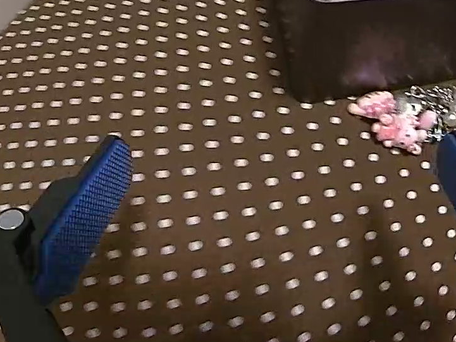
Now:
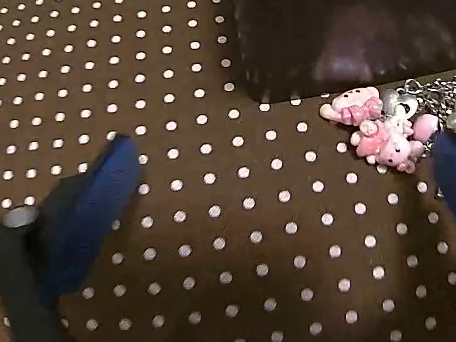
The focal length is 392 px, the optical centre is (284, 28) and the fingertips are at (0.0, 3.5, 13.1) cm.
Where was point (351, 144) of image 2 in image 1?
[373, 132]
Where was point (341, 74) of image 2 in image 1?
[364, 82]
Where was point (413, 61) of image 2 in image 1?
[418, 73]
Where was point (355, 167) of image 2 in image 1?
[375, 149]
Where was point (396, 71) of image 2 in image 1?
[405, 80]
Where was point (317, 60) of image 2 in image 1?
[345, 71]
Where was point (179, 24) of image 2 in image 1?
[234, 42]
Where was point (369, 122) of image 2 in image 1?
[386, 115]
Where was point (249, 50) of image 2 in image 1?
[300, 63]
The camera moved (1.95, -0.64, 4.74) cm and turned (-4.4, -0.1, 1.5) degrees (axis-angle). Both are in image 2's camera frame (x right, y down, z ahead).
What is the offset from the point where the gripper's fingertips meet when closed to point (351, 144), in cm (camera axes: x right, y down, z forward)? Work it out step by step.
In image 1: (373, 132)
Lens distortion: small
Corrected for the turn = (373, 132) rotated by (4.4, 0.1, -1.5) degrees = (374, 98)
Disparity in y = 98 - 144 = -46 px
Pixels from centre = 98 - 28 = 70 px
Depth = (focal length * move down - pixels from centre * move ahead) / disparity = (392 * (-0.64) - 70 * 4.74) / (-46) = (-250.88 - 331.8) / (-46) = -582.68 / (-46) = 12.7 cm
Right of the camera: about 2.3 cm
Down from the camera: about 3.9 cm
From the fingertips = (right, down, depth) - fingertips = (2.3, 3.9, 12.7) - (0.0, 3.5, 13.1) = (2.3, 0.4, -0.4) cm
Between the fingers? maybe
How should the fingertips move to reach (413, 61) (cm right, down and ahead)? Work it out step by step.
In image 1: (418, 73)
Lens distortion: small
Corrected for the turn = (418, 73) rotated by (4.4, 0.1, -1.5) degrees = (419, 39)
Disparity in y = 39 - 61 = -22 px
Pixels from centre = 39 - 28 = 11 px
Depth = (focal length * move down - pixels from centre * move ahead) / disparity = (392 * (-0.64) - 11 * 4.74) / (-22) = (-250.88 - 52.14) / (-22) = -303.02 / (-22) = 13.8 cm
Right of the camera: about 4.7 cm
Down from the camera: about 1.2 cm
From the fingertips = (right, down, depth) - fingertips = (4.7, 1.2, 13.8) - (0.0, 3.5, 13.1) = (4.7, -2.3, 0.7) cm
Between the fingers? no
